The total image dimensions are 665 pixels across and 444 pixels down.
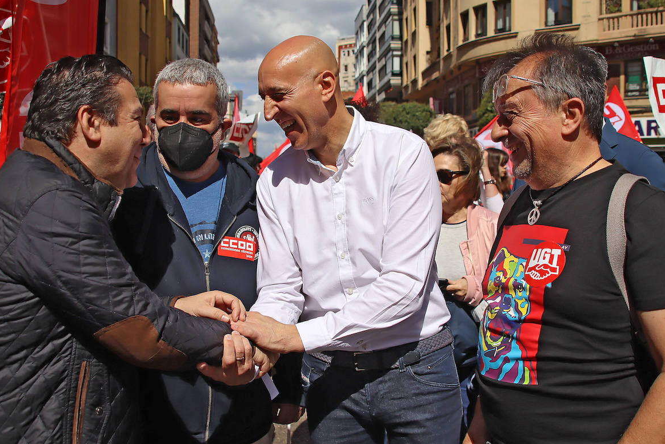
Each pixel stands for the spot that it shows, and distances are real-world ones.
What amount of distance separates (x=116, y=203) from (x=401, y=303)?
1101 millimetres

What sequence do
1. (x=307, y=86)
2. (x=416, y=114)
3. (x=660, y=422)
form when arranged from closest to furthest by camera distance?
(x=660, y=422) → (x=307, y=86) → (x=416, y=114)

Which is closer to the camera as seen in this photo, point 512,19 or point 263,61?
point 263,61

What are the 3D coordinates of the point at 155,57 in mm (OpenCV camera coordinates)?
(-10200, -9435, 32232)

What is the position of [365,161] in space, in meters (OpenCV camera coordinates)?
(0.13, -0.24, 2.25)

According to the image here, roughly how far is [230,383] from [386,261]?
775 mm

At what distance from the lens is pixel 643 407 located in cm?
154

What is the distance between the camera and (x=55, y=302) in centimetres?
159

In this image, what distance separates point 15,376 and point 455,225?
8.42 feet

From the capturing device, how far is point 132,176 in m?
2.09

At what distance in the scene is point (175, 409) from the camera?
2.29 m

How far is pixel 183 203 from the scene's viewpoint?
8.33 feet

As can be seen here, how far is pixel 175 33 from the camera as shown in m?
41.9

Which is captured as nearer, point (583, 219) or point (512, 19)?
point (583, 219)

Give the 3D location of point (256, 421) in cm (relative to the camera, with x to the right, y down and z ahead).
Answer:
(-33, 87, 243)

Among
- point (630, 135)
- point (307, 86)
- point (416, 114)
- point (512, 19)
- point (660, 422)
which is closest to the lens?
point (660, 422)

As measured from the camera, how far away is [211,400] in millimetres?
2337

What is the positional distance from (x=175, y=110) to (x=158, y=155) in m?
0.22

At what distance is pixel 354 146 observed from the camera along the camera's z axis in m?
2.26

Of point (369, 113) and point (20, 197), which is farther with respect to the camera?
point (369, 113)

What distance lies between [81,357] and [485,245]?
7.79 feet

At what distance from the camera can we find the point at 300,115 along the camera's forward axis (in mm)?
2239

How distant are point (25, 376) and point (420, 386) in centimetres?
136
